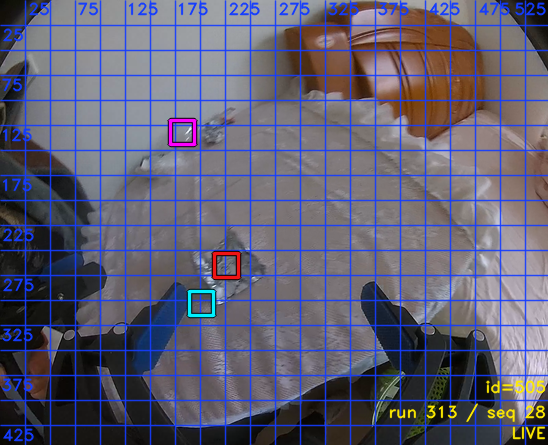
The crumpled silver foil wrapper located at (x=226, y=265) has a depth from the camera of 0.247 m.
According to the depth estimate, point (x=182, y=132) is 0.486 m from the camera.
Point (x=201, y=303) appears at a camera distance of 0.228 m.
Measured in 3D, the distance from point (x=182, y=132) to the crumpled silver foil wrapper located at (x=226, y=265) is 0.423 m.
